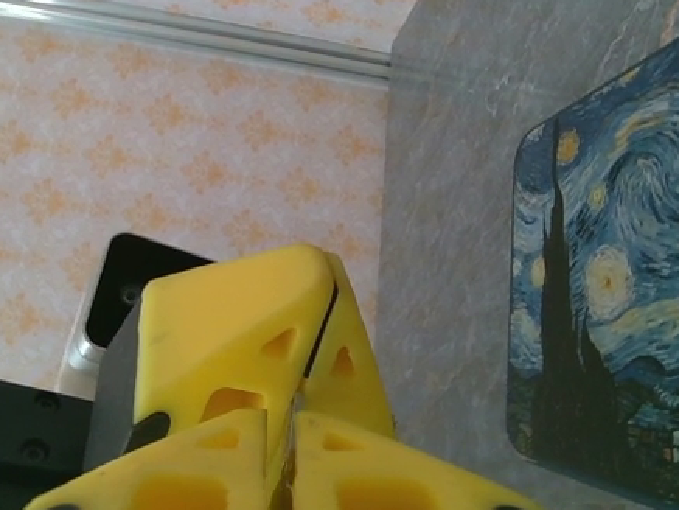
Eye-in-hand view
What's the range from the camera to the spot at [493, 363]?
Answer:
42.0 cm
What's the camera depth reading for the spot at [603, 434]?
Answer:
19.1 cm
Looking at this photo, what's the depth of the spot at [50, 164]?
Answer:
72.0 cm
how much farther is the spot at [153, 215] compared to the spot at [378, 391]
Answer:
62.5 cm
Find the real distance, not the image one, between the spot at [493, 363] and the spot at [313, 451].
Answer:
36.0 cm
